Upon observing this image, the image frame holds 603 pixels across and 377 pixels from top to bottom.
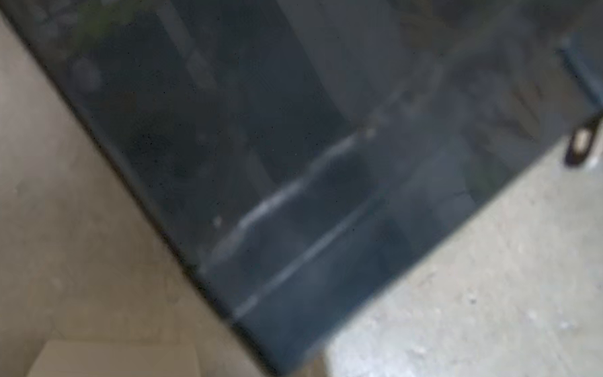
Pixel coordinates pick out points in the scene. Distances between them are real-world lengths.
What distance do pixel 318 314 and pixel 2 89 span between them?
0.258 feet

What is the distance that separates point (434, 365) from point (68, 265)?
0.089m

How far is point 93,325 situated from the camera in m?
0.095

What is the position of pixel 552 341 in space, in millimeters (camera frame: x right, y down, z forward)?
(58, 34, 129)

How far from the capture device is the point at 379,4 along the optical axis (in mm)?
59

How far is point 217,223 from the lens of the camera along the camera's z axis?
5.4 cm

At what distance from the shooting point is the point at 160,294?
99mm

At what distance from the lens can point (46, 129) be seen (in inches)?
3.49

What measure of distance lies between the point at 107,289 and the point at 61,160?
0.095ft

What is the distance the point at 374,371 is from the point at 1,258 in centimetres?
8.9

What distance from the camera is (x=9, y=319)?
0.291ft

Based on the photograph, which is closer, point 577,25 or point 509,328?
point 577,25

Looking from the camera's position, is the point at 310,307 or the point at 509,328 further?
the point at 509,328

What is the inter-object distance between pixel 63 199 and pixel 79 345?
3.0cm

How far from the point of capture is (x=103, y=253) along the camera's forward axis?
9.4cm

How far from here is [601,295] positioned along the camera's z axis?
132 mm

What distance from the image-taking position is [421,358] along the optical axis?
0.119 metres

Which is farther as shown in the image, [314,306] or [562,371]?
[562,371]

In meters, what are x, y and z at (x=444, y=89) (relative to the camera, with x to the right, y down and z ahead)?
(0.017, -0.012, 0.062)

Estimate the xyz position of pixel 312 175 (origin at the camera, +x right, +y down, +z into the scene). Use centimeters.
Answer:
(0.1, -0.2, 5.7)

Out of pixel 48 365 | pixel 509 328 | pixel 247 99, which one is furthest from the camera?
pixel 509 328

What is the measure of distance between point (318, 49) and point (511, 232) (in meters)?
0.085

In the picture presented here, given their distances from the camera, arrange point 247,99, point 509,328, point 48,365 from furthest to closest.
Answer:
1. point 509,328
2. point 48,365
3. point 247,99
